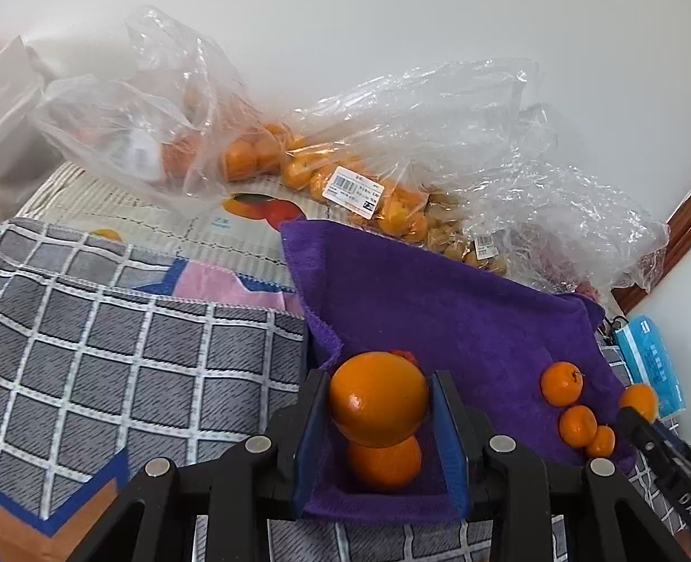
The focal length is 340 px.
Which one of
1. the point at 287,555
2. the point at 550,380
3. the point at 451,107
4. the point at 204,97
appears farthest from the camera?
the point at 451,107

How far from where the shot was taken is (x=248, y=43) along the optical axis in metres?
0.309

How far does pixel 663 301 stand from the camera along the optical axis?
1.576ft

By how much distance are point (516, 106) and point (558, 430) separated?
317 millimetres

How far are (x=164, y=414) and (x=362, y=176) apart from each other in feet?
0.907

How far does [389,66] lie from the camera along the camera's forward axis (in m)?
0.333

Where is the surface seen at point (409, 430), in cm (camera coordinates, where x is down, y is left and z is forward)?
(4.9, -2.0, 10.3)

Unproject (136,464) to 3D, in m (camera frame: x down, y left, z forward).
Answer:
(0.094, 0.113, 0.137)

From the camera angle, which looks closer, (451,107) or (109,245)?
(109,245)

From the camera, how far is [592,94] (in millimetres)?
326

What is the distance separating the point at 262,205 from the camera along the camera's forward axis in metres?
0.313

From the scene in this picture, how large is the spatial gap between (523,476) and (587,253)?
0.382m

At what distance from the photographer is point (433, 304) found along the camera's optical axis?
0.299 metres

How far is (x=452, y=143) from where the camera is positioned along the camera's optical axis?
0.341 meters

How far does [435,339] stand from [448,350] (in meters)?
0.015

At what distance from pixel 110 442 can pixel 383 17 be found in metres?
0.435

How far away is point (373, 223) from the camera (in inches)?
13.42

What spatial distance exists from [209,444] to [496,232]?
1.096 feet

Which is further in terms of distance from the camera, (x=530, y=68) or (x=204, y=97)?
(x=530, y=68)

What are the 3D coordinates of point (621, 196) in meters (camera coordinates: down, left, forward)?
(-0.090, -0.278, 0.258)

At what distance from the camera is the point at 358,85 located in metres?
0.318

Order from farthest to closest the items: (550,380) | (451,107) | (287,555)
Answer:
(451,107)
(550,380)
(287,555)
